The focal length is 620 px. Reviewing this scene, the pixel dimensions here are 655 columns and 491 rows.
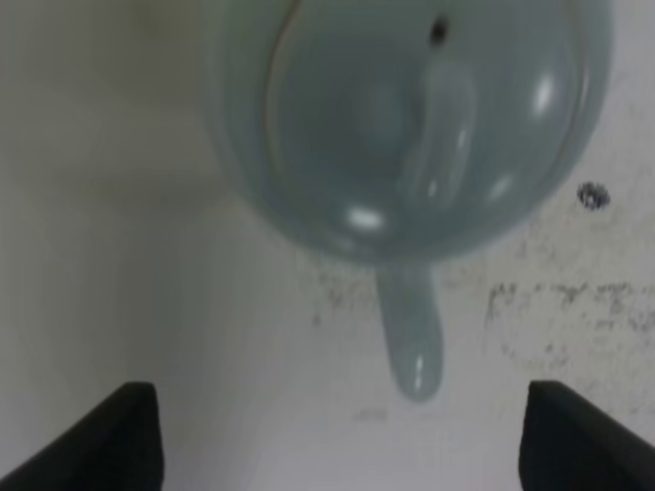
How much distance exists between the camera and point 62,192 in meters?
0.180

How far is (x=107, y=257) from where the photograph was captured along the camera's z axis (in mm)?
193

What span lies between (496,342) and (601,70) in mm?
94

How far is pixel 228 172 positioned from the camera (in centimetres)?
17.8

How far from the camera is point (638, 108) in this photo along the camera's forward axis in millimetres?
186

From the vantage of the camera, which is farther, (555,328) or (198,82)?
(555,328)

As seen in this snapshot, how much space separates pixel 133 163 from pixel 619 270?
160mm

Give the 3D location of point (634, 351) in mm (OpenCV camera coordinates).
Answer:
(110, 39, 225)

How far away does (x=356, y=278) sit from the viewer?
0.654ft

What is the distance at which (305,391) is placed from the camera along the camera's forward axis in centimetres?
22.0

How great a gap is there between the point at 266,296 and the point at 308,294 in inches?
0.55

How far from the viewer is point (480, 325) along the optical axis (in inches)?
8.34

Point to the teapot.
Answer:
(408,123)

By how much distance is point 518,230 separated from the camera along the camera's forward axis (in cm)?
19.6

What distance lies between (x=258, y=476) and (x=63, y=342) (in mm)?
87

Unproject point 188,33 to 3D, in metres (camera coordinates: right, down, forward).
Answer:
(-0.036, -0.054, 0.161)

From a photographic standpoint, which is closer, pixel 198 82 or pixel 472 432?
pixel 198 82
